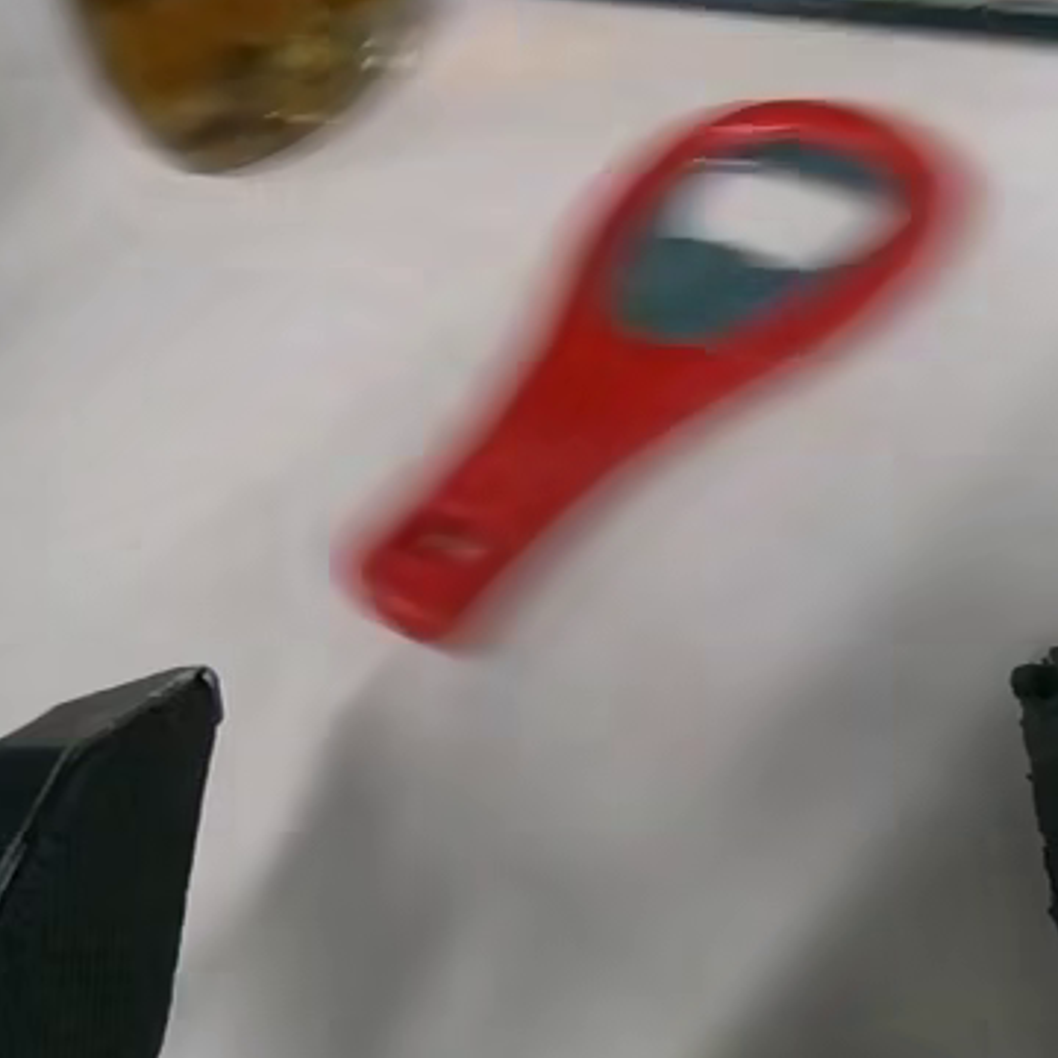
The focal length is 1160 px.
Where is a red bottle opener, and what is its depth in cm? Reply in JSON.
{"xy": [671, 324], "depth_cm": 14.0}
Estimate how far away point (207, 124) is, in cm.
19.1
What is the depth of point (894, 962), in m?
0.093
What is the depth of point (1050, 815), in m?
0.092
